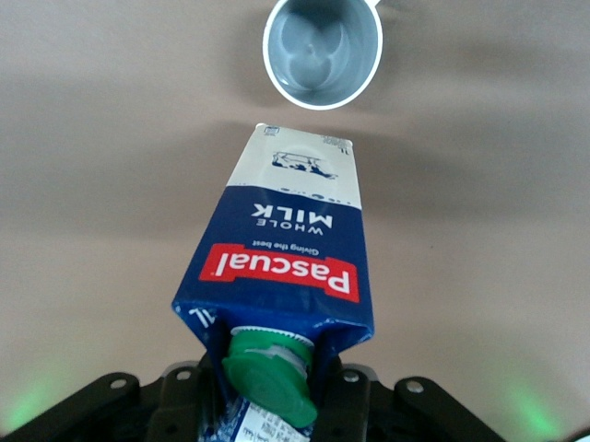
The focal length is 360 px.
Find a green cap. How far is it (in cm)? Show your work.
Position in the image: (259, 368)
Endpoints: (230, 344), (309, 391)
Span in the image = sqrt((309 - 230)^2 + (391 - 344)^2) = 92 px
Actual span ≈ 2.9 cm
Depth = focal length * actual span / span in the image = 360 * 2.9 / 92 = 11.3 cm
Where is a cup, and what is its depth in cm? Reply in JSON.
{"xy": [323, 45], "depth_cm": 31.9}
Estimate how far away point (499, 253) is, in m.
0.437
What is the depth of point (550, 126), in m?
0.373
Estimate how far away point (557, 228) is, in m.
0.426
